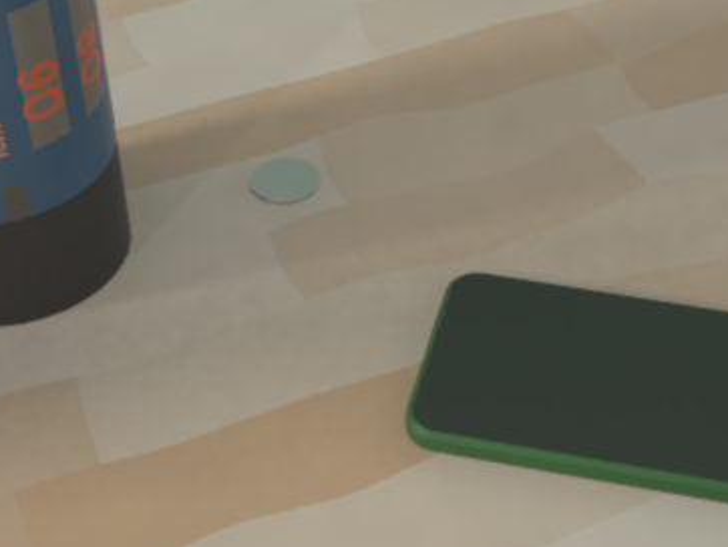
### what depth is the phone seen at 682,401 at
About 433 millimeters.

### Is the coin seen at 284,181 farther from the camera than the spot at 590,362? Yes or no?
Yes.

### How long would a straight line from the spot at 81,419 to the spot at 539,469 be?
About 132 millimeters.

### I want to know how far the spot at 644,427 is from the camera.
About 426 millimeters.

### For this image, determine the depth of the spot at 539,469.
About 424 millimeters.

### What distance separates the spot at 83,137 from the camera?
About 451 millimeters.

